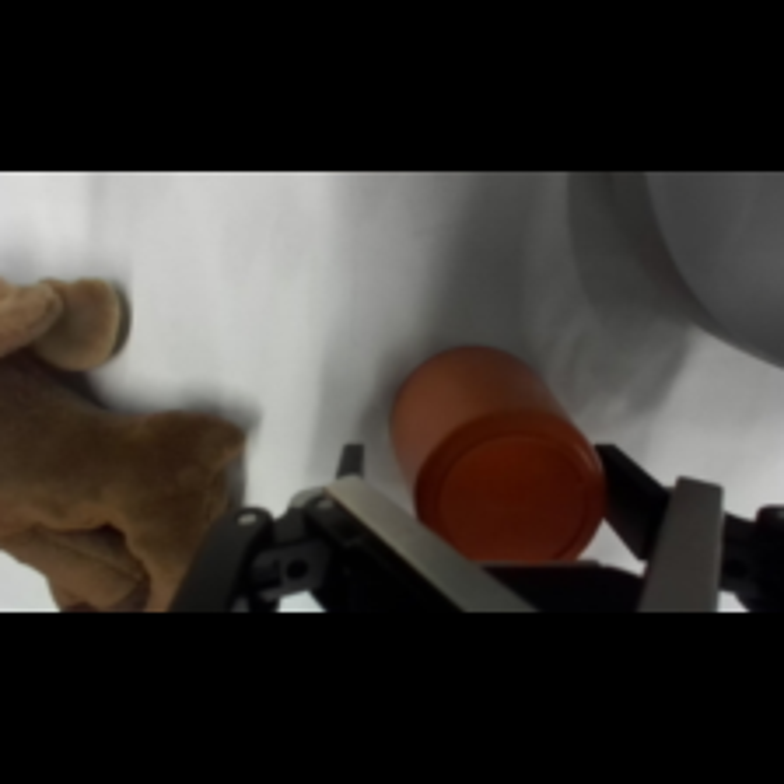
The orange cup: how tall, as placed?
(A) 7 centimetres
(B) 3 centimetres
A
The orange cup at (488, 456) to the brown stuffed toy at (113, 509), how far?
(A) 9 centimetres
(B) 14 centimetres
B
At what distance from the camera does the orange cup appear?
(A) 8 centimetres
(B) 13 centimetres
B
